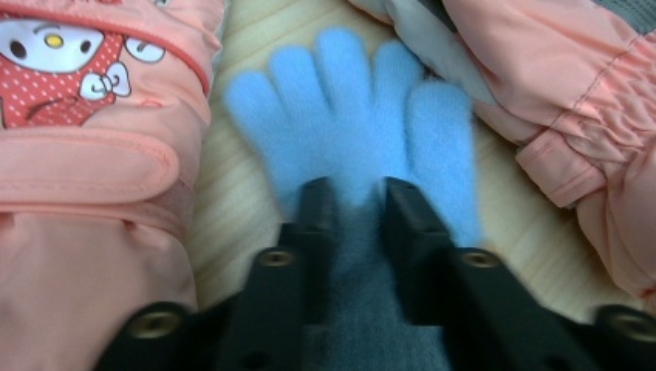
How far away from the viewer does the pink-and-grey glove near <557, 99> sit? approx. 0.091 m
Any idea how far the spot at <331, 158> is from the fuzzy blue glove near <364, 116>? approx. 0.017 m
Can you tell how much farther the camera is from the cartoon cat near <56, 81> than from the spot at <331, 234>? approx. 0.022 m
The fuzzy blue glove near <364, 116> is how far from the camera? approx. 0.103 m
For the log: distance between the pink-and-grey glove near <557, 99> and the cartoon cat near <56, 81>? approx. 0.144 m
